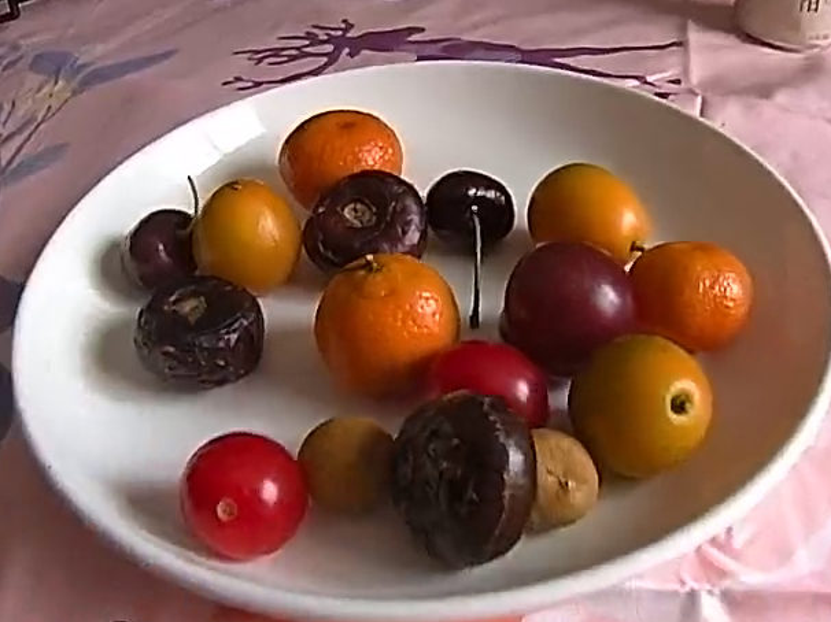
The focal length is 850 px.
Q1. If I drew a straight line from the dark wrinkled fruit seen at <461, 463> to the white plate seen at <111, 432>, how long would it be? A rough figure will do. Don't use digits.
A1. Four inches.

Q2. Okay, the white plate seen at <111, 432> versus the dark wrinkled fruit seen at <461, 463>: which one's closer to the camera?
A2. The dark wrinkled fruit.

